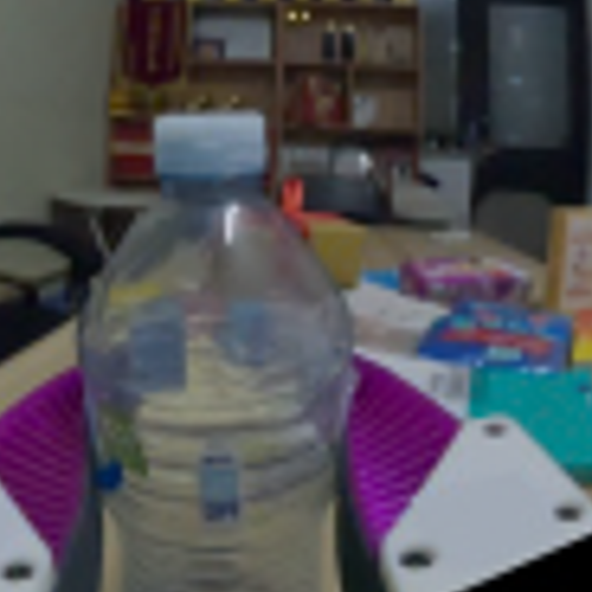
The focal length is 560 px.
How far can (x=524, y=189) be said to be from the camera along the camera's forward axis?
11.314 feet

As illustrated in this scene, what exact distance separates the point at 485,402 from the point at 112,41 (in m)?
3.26

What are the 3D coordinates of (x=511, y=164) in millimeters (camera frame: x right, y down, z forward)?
(1420, -770, 3410)

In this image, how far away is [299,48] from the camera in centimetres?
310.2

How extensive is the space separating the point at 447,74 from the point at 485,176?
2.308ft

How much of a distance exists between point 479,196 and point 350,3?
1468mm

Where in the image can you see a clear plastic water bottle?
[215,382]

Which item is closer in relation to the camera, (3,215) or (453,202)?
(3,215)

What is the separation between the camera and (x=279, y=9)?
9.827ft

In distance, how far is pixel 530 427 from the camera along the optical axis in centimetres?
42.2

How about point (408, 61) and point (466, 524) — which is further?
point (408, 61)

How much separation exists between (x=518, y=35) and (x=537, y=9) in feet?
0.80

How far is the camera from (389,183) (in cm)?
309.3

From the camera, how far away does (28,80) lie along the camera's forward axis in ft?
7.26

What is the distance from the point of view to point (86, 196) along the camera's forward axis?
9.092 feet

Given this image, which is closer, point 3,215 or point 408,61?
point 3,215

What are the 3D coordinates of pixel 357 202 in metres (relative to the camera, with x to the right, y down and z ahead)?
(0.274, -0.405, 2.476)

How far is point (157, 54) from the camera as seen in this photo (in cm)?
312.3
